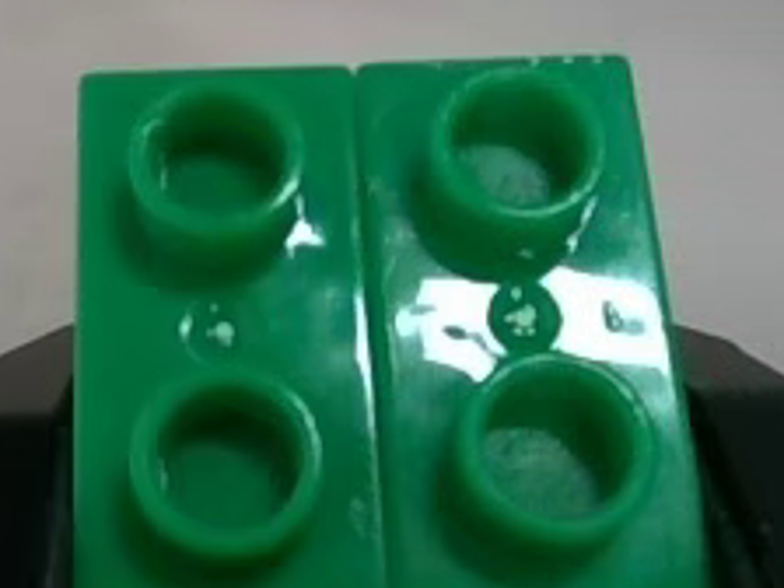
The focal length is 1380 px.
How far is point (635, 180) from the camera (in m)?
0.080
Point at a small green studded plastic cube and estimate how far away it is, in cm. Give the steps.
Location: (225, 442)
Endpoints: (80, 383), (366, 376)
Apparent size = √((366 − 80)² + (383 − 376)²) = 286 px
Physical size ≈ 1.6 cm
Distance from the camera = focal length × physical size ÷ apparent size = 1380 × 1.6 ÷ 286 = 7.7 cm
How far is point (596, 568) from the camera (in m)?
0.070
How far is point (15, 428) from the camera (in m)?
0.077
